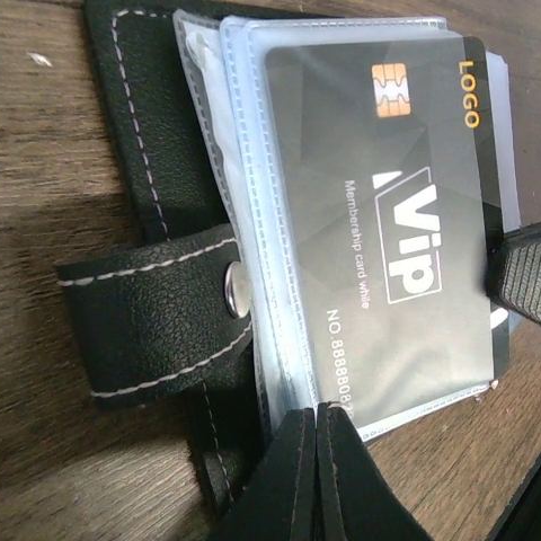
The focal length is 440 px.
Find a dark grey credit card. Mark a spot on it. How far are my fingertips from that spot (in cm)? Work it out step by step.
Where the fingertips would meet: pixel (316, 435), depth ≈ 9.5 cm
Dark grey credit card: pixel (384, 134), depth ≈ 9.5 cm
Forward = object depth - fingertip depth = 9.5 - 9.5 = 0.0 cm
Right of the fingertips ≈ 1.5 cm
Down from the fingertips ≈ -6.5 cm
Straight-line distance = √(forward² + right² + down²) = √(0.0² + 1.5² + (-6.5)²) = 6.7 cm
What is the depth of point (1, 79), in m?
0.065
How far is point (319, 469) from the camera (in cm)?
7.0
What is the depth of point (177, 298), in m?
0.064
